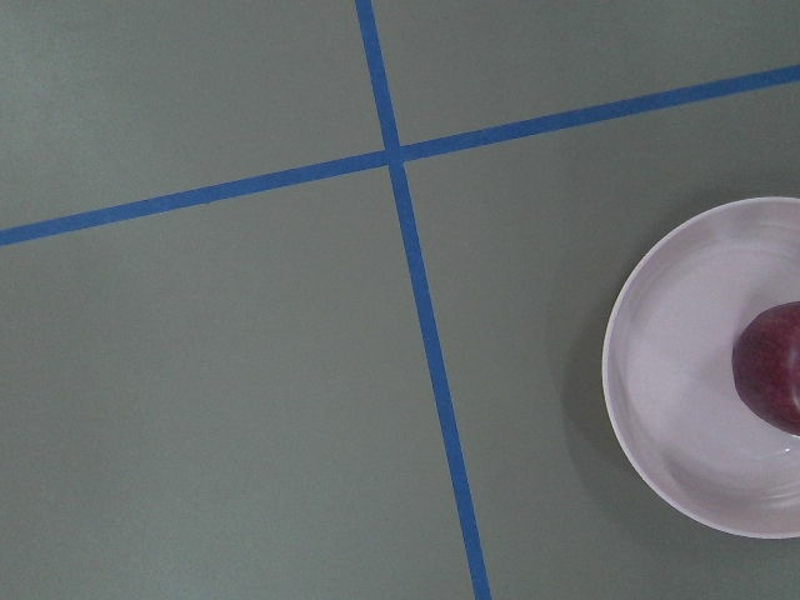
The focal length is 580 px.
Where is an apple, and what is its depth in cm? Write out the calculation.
Location: (773, 375)
Edges: (766, 310), (766, 420)
Span in pixels = 420 - 310 = 110 px
True span ≈ 6.2 cm
Distance = focal length * true span / span in pixels = 580 * 6.2 / 110 = 32.7 cm
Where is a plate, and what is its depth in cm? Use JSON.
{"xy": [668, 375], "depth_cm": 35.9}
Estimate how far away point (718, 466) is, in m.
0.36
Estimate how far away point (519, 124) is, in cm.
36.7
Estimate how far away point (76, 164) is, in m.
0.38
